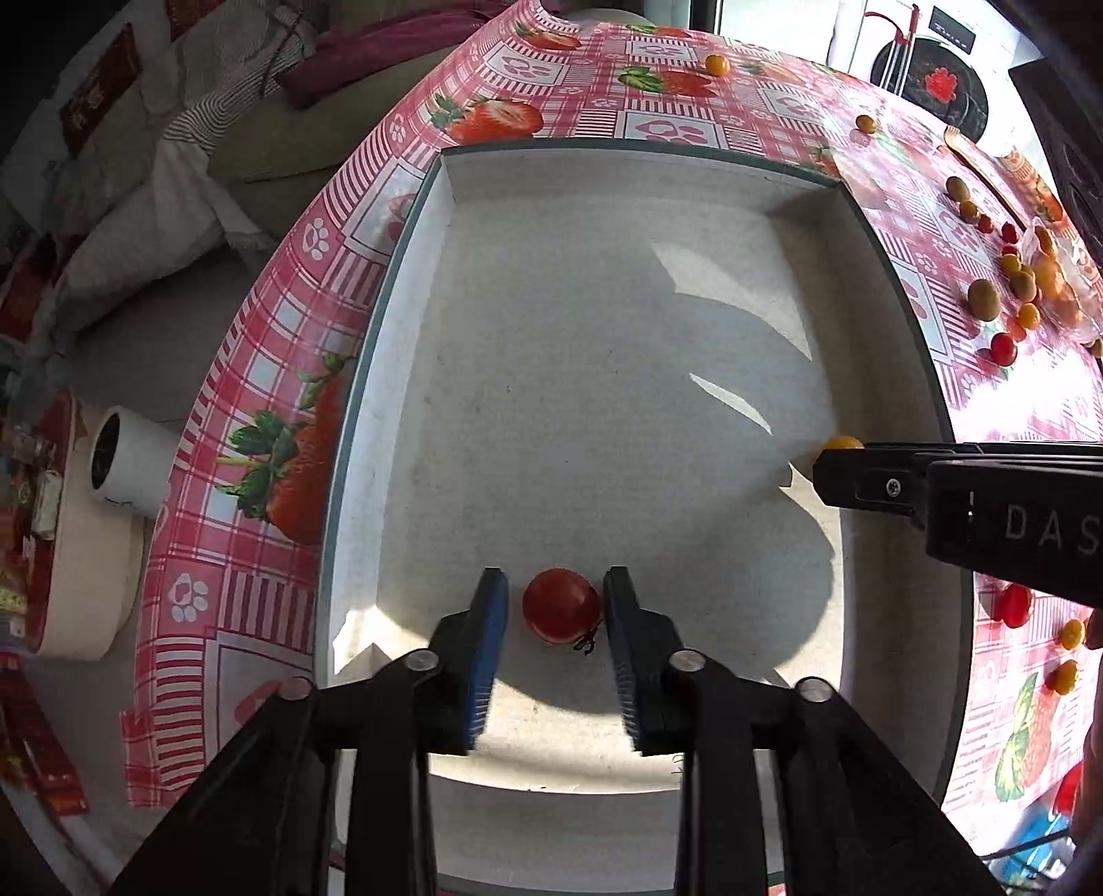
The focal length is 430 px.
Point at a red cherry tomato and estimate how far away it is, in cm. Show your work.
Pixel: (560, 604)
Opposite edges: (533, 578), (587, 633)
Apparent span = √((587 - 533)² + (633 - 578)²) = 77 px
True span ≈ 2.1 cm
Depth = focal length · true span / apparent span = 430 · 2.1 / 77 = 11.7 cm
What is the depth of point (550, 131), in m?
0.22
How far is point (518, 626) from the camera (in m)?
0.13
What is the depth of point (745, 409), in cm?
14.4
